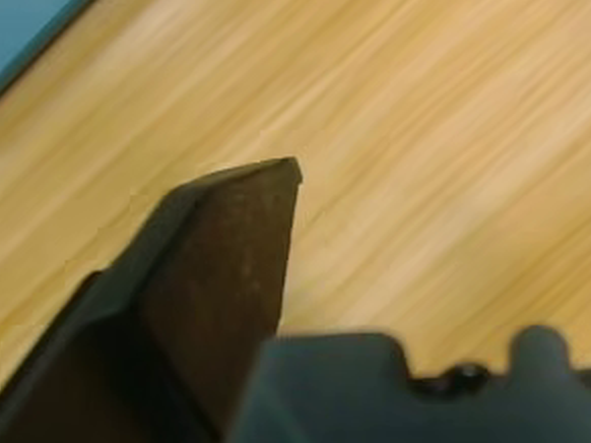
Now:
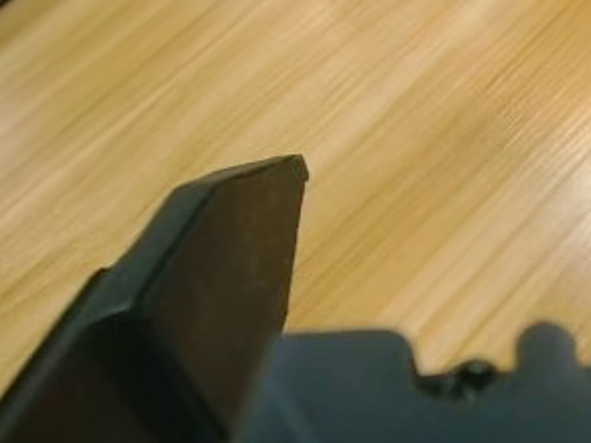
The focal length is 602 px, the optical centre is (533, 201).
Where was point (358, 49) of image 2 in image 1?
[570, 31]
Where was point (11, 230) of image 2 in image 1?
hidden
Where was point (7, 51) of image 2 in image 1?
[163, 4]
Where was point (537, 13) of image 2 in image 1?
out of view
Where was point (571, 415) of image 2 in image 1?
on the gripper
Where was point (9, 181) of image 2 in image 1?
[176, 168]
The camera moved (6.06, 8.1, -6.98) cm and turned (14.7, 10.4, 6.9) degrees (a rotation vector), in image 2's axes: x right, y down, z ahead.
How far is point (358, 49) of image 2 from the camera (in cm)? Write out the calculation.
Same point in image 1: (570, 31)
Lens distortion: small
With the camera's turn undone = (570, 31) rotated by (-14.7, -10.4, -6.9) degrees = (450, 193)
Disparity in y = 193 − 49 = 144 px
Pixels from centre = 193 − 201 = -8 px
Depth = (focal length × move down − pixels from centre × move ahead) / disparity = (602 × 8.1 − (-8) × (-6.98)) / 144 = (4876.2 − 55.84) / 144 = 4820.36 / 144 = 33.5 cm
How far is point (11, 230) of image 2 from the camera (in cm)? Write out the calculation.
Same point in image 1: hidden, so can't triangulate
Depth by eye ≈ 29.1 cm
